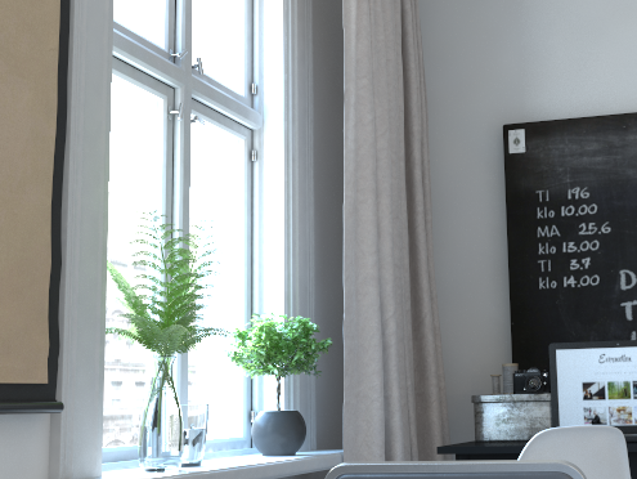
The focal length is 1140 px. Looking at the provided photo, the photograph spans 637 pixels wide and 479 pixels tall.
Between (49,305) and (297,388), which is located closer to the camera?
(49,305)

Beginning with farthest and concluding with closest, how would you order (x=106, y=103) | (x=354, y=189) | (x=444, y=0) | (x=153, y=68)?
(x=444, y=0), (x=354, y=189), (x=153, y=68), (x=106, y=103)

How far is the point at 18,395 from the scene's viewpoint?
7.25 ft

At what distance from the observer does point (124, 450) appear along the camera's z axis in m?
2.82

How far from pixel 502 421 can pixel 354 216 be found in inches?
34.6

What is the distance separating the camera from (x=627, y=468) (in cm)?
285

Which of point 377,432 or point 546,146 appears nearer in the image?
point 377,432

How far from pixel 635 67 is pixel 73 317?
8.28 ft

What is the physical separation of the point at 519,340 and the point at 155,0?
6.00 feet

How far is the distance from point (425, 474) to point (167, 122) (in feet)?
5.24

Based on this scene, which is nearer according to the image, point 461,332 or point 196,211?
point 196,211

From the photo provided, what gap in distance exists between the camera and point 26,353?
223 cm

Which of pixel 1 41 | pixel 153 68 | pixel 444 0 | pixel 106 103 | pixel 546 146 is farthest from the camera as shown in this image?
pixel 444 0

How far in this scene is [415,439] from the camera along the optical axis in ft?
12.3

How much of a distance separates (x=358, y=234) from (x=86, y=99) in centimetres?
126

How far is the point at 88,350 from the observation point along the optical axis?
247 cm

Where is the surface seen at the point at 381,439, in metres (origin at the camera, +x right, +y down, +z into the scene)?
(0.19, 0.61, 3.49)

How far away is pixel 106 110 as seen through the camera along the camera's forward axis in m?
2.58

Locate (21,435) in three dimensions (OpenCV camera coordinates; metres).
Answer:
(-0.57, 0.38, 2.27)

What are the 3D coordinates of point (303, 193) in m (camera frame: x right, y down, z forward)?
(-0.05, -0.15, 3.69)

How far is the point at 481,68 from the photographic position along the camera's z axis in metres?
4.35

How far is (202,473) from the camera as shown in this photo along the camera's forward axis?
2572 mm

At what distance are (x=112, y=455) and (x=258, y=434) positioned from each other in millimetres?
570
